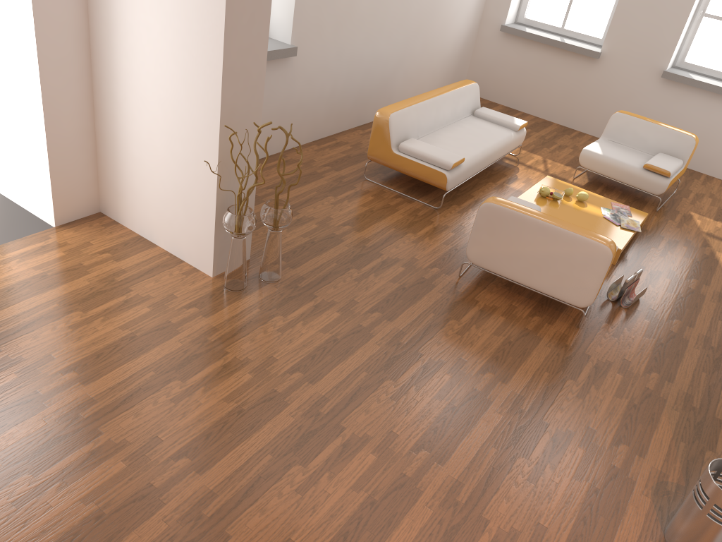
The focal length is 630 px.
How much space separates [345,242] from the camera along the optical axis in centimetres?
470

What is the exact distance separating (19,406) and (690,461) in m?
3.39

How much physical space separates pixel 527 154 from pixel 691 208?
1.79 m

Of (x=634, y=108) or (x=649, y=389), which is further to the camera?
(x=634, y=108)

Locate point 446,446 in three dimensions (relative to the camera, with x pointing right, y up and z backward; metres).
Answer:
(0.43, -0.88, -3.13)

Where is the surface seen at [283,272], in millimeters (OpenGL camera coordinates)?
(-521, -7, -4218)

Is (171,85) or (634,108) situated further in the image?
(634,108)

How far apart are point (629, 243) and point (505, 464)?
10.4 feet

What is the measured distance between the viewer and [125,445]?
2811 millimetres

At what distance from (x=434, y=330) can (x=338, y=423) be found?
106cm

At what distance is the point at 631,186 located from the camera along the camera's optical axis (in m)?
6.29

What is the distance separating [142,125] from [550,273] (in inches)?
109

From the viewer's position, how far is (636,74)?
24.9 ft

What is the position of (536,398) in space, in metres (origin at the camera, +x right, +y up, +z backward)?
(1.00, -0.72, -3.56)

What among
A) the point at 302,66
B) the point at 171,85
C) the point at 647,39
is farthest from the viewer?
the point at 647,39

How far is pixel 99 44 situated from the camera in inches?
150

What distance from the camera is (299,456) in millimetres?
2921

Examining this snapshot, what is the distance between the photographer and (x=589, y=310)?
445 cm

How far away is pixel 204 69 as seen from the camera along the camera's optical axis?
3.40 meters

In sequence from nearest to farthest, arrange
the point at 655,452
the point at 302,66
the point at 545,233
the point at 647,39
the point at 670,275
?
1. the point at 655,452
2. the point at 545,233
3. the point at 670,275
4. the point at 302,66
5. the point at 647,39

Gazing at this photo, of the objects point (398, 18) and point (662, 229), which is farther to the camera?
point (398, 18)

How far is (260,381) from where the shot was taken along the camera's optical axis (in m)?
3.30

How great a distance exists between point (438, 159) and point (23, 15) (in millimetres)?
3166
